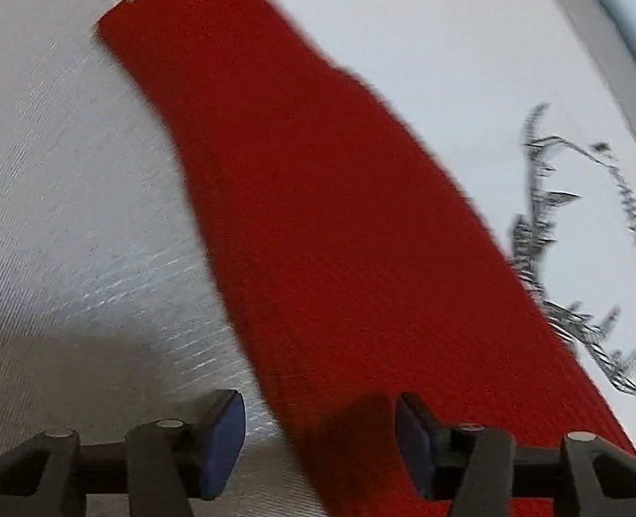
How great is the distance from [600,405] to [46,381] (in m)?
0.228

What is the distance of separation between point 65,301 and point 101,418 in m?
0.041

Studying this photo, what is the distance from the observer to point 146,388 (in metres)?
0.159

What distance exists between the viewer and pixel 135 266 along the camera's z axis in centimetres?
16.8

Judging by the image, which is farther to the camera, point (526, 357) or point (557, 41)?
point (557, 41)

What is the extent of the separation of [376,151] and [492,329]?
0.290ft

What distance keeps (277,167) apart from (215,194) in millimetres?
26

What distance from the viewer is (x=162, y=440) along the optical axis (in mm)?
93

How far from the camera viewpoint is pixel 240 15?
0.206m

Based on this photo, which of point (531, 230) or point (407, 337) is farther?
point (531, 230)

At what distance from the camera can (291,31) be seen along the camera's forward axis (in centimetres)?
21.3

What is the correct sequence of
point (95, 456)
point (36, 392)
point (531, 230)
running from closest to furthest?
point (95, 456), point (36, 392), point (531, 230)

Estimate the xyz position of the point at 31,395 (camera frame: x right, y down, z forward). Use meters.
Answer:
(-0.093, 0.044, 0.142)

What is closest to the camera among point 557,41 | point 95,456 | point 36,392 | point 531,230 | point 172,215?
point 95,456

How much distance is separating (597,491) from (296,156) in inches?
6.28

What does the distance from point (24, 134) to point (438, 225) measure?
0.554 feet

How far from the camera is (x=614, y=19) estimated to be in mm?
373

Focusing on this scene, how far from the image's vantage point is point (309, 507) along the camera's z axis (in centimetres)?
16.9

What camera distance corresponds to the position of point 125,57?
7.18 inches

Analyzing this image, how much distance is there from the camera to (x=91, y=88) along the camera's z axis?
176 millimetres

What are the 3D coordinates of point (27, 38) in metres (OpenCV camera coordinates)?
(-0.118, -0.091, 0.170)

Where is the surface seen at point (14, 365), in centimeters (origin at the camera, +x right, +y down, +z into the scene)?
(-9.9, 3.4, 14.3)

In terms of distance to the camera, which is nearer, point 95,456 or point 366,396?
point 95,456
